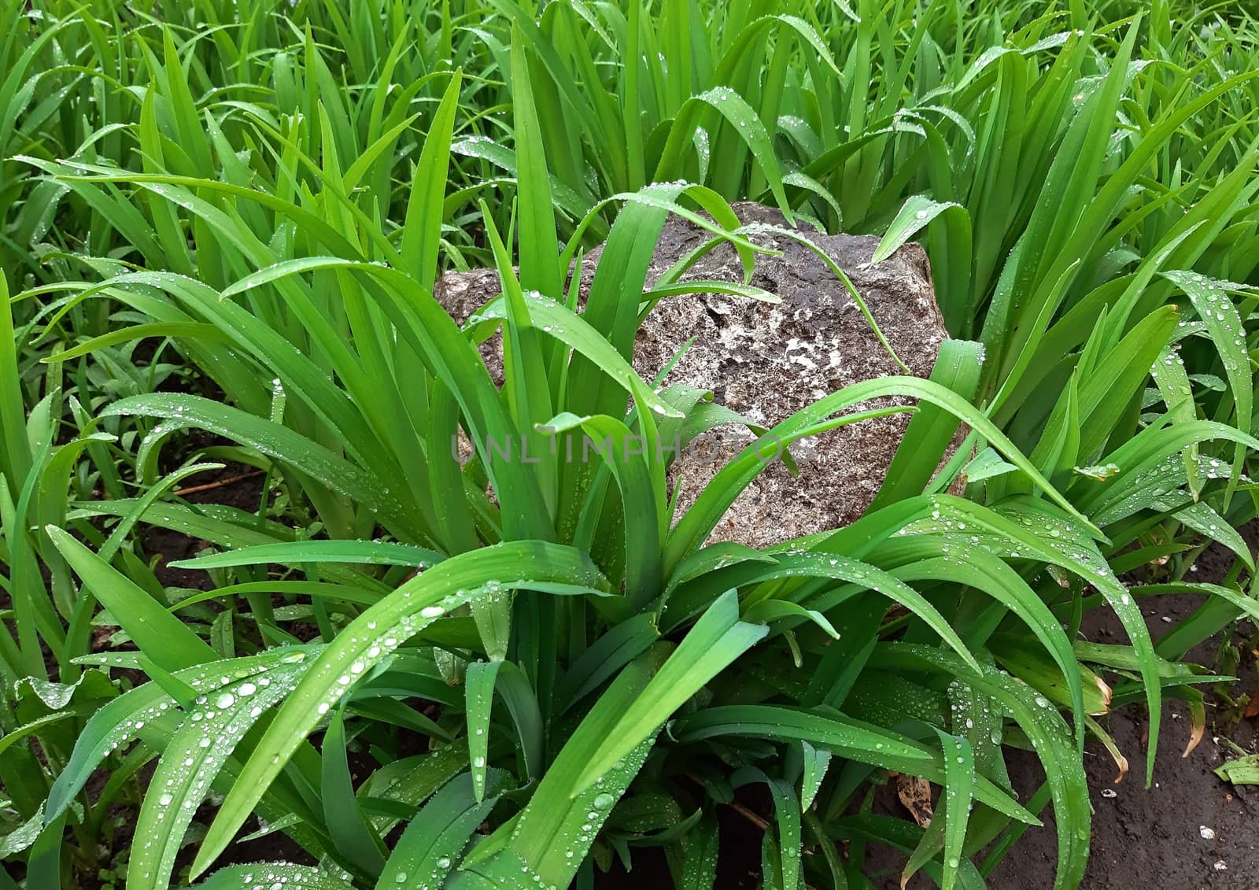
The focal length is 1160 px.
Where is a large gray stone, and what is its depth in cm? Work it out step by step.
Location: (776, 361)
Opposite edges: (447, 275), (908, 418)
Span in the image = √((908 − 447)² + (418 − 275)²) = 483 px
Actual span ≈ 36.0 cm
Distance from the camera = focal length × actual span / span in the image = 1160 × 36.0 / 483 = 86.5 cm
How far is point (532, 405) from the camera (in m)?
0.643
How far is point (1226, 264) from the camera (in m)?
0.936
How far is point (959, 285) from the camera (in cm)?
95.2
